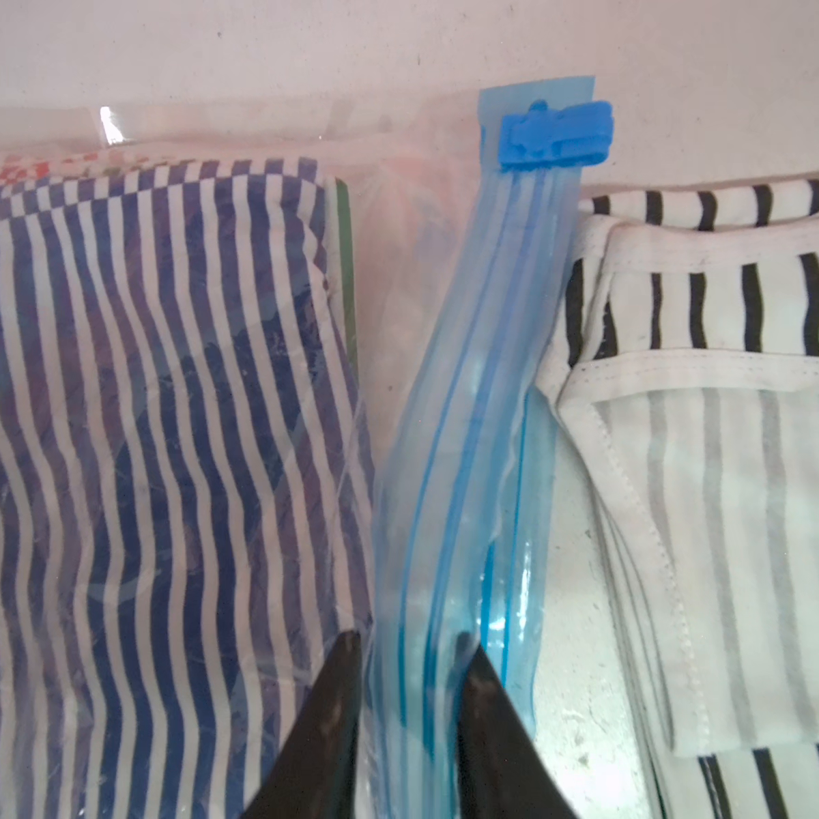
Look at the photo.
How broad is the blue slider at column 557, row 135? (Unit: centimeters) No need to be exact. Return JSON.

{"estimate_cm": 2}

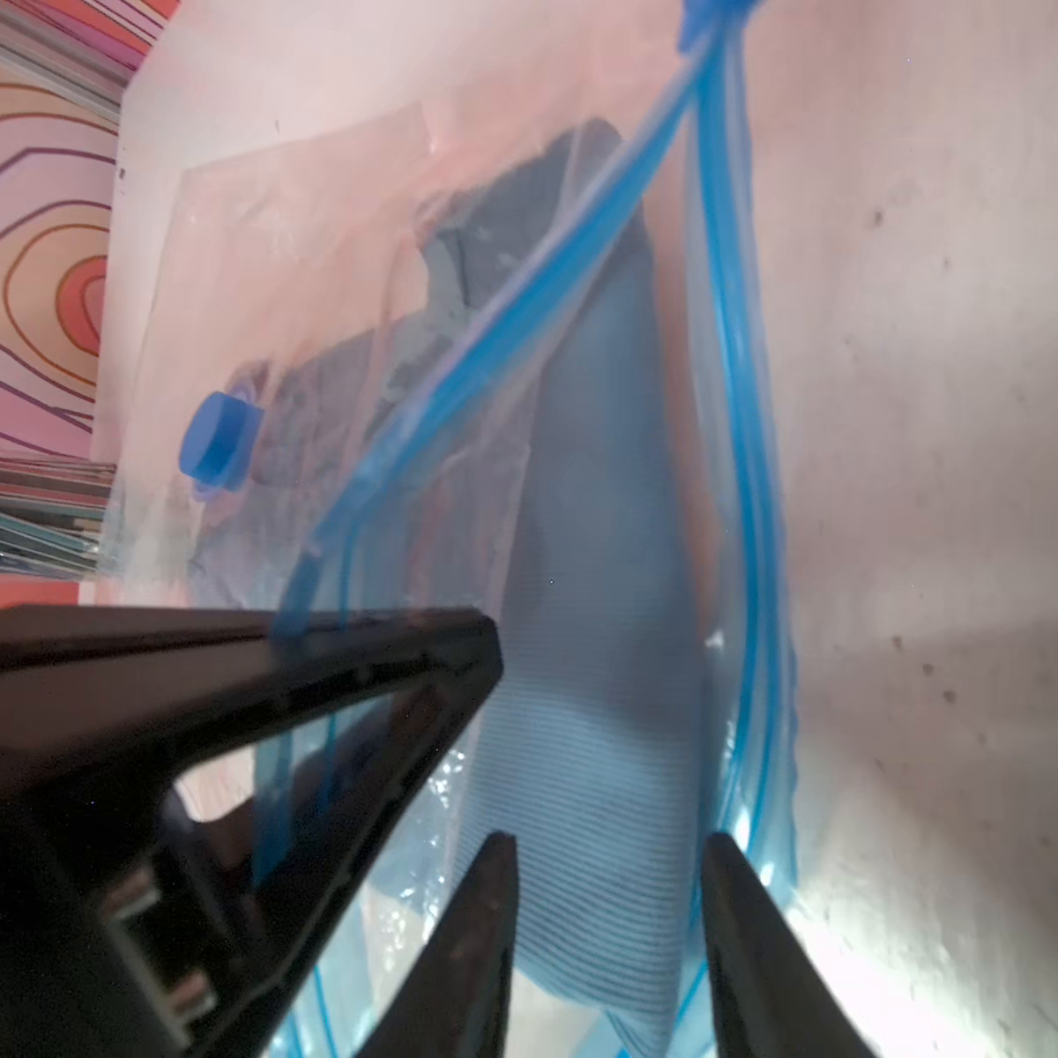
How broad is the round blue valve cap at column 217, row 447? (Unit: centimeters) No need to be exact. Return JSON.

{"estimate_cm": 3}

